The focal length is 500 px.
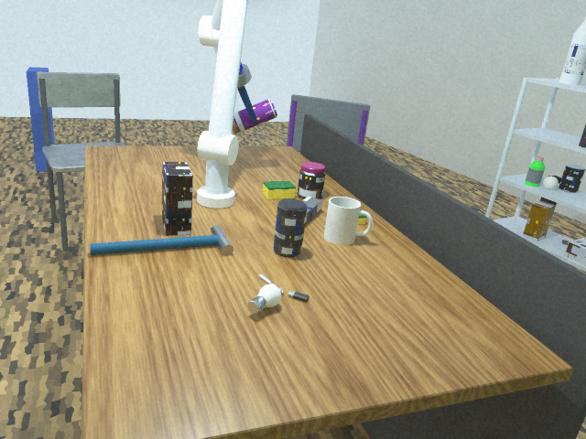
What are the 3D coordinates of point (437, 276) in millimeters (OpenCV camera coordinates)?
(324, 129, 1148)

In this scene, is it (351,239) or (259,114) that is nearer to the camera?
(351,239)

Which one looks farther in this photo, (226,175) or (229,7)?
(226,175)

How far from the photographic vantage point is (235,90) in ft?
4.310

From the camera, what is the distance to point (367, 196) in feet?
5.288

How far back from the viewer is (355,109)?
264.4cm

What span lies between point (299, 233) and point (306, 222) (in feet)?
0.644

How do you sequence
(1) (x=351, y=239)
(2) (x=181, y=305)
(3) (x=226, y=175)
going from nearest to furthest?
(2) (x=181, y=305)
(1) (x=351, y=239)
(3) (x=226, y=175)

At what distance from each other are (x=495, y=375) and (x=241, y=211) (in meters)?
0.765

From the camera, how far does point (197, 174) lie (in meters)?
1.626

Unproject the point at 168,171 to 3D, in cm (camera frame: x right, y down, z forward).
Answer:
(-28.7, -11.1, 115.5)

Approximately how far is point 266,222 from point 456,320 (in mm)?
545

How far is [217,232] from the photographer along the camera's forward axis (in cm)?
117.8

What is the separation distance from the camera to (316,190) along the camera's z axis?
149.3cm

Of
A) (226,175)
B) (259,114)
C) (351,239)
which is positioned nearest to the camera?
(351,239)

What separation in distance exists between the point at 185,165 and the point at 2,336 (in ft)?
4.179

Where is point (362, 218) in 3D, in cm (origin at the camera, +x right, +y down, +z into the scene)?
(18.7, -0.4, 137.3)

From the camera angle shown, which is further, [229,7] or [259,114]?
[259,114]

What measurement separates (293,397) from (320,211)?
2.430ft

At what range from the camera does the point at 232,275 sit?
1.051 meters

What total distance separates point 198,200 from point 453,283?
0.698 metres

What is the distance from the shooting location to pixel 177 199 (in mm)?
1161

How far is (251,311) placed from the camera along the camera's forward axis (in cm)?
91.7
